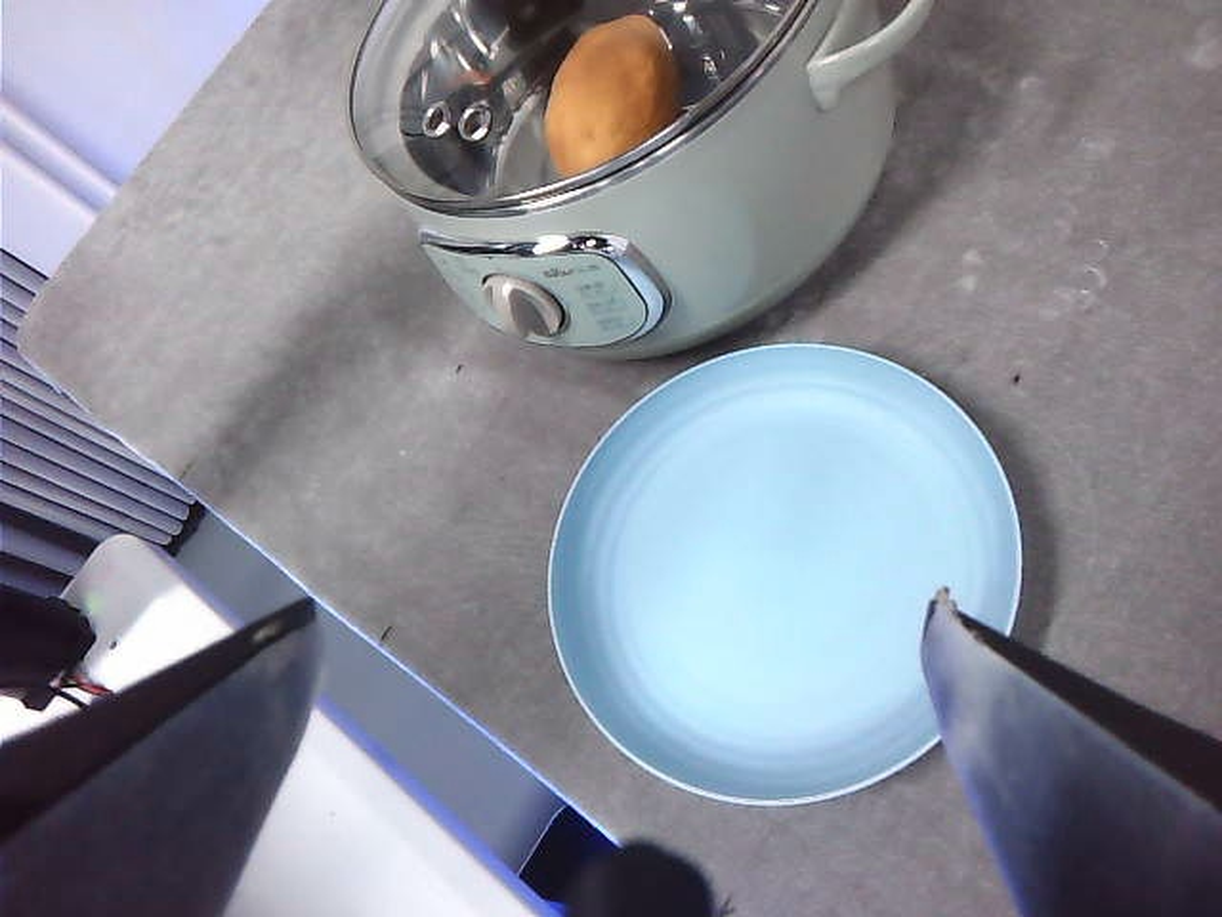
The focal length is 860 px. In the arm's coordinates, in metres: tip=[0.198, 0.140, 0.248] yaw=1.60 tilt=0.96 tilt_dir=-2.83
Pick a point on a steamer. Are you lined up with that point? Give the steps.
Steamer: pixel (726, 249)
Where the gripper would land if it went straight down: (847, 829)
Error right in the picture ≈ -0.012 m
Error up in the picture ≈ 0.219 m
Picture right, in the arm's axes = (cos(yaw), sin(yaw)) = (cos(1.60), sin(1.60)) = (-0.029, 1.000)
Picture up, in the arm's axes = (-sin(yaw), cos(yaw)) = (-1.000, -0.029)
Move = error right * picture right + error up * picture up = -0.012 * (-0.029, 1.000) + 0.219 * (-1.000, -0.029) = (-0.219, -0.018) m
New position = tip + move = (0.198, 0.140) + (-0.219, -0.018) = (-0.021, 0.122) m
Distance to move = sqrt((-0.219)^2 + (-0.018)^2) = 0.220 m
Lined up (within 0.02 m)? 0.220 >= 0.02, so no
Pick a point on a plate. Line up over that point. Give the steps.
Plate: pixel (785, 480)
Where the gripper would land if it went straight down: (847, 829)
Error right in the picture ≈ -0.008 m
Error up in the picture ≈ 0.145 m
Picture right, in the arm's axes = (cos(yaw), sin(yaw)) = (cos(1.60), sin(1.60)) = (-0.029, 1.000)
Picture up, in the arm's axes = (-sin(yaw), cos(yaw)) = (-1.000, -0.029)
Move = error right * picture right + error up * picture up = -0.008 * (-0.029, 1.000) + 0.145 * (-1.000, -0.029) = (-0.145, -0.012) m
New position = tip + move = (0.198, 0.140) + (-0.145, -0.012) = (0.053, 0.128) m
Distance to move = sqrt((-0.145)^2 + (-0.012)^2) = 0.145 m
Lined up already (within 0.02 m)? 0.145 >= 0.02, so no
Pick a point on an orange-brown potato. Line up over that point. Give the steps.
Orange-brown potato: pixel (613, 88)
Where the gripper would land if it went straight down: (847, 829)
Error right in the picture ≈ -0.054 m
Error up in the picture ≈ 0.308 m
Picture right, in the arm's axes = (cos(yaw), sin(yaw)) = (cos(1.60), sin(1.60)) = (-0.029, 1.000)
Picture up, in the arm's axes = (-sin(yaw), cos(yaw)) = (-1.000, -0.029)
Move = error right * picture right + error up * picture up = -0.054 * (-0.029, 1.000) + 0.308 * (-1.000, -0.029) = (-0.306, -0.063) m
New position = tip + move = (0.198, 0.140) + (-0.306, -0.063) = (-0.108, 0.077) m
Distance to move = sqrt((-0.306)^2 + (-0.063)^2) = 0.312 m
Lined up already (within 0.02 m)? 0.312 >= 0.02, so no
